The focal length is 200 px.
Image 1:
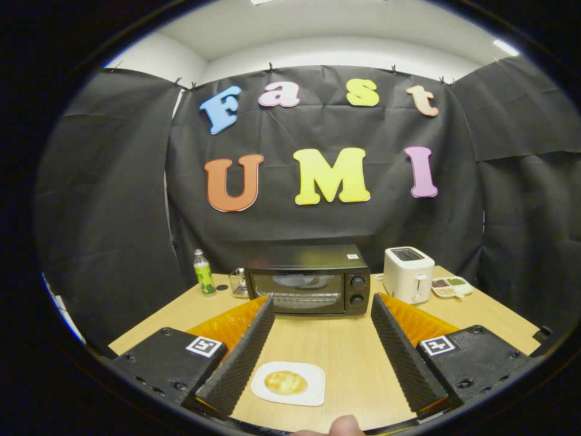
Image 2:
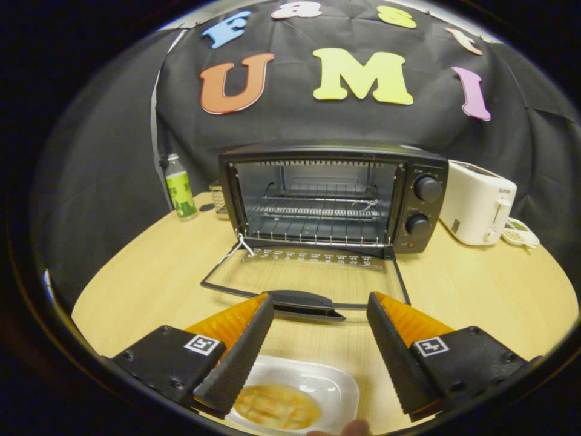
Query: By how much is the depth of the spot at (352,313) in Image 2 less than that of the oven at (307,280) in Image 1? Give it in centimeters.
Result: 25.2
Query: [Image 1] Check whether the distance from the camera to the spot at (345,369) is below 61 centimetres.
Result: yes
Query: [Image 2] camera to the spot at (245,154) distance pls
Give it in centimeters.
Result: 26.7
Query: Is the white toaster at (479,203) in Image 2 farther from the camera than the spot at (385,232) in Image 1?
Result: no
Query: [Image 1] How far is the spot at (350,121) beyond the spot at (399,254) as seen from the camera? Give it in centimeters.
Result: 33.9
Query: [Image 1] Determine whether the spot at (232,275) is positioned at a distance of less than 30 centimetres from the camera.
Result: no
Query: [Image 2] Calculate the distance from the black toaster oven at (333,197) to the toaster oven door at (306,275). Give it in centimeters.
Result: 23.9
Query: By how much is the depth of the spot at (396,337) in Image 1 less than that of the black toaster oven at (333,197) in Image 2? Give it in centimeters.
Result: 38.0
